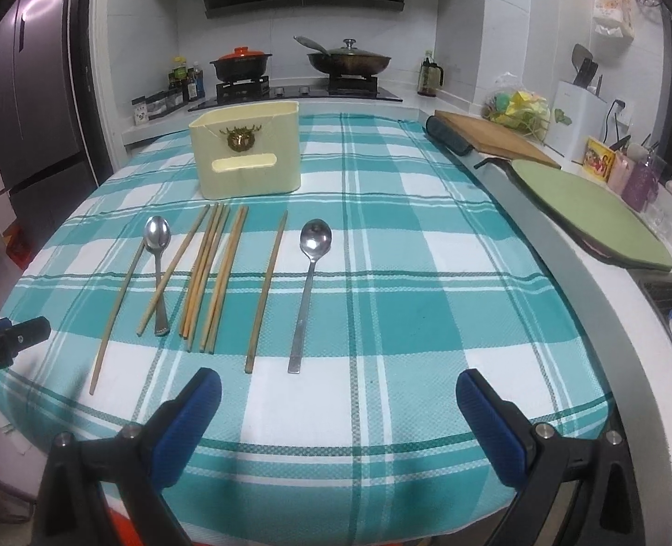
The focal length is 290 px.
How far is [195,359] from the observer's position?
21.1 centimetres

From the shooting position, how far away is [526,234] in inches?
13.09

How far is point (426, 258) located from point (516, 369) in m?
0.159

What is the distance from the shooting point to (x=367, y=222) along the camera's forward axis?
1.186ft

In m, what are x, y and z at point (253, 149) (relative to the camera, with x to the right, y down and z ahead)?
(-0.115, -0.174, 0.362)

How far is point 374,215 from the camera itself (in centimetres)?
37.4

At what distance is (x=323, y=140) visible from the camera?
612mm

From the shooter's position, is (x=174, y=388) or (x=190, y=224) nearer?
(x=174, y=388)

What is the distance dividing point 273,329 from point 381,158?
42.6cm

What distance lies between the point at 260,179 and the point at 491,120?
0.830 m

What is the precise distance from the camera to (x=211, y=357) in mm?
214

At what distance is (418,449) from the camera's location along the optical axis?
0.531 feet

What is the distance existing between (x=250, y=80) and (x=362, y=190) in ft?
2.923

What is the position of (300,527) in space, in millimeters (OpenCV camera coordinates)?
(-23, 158, 124)

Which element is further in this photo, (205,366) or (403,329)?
(403,329)

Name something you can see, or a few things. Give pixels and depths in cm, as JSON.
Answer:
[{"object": "checked cloth", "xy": [389, 261], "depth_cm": 30.6}, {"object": "cream holder", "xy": [246, 155], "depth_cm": 36.6}]

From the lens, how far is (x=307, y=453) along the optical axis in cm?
16.0

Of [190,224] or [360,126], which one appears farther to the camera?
[360,126]
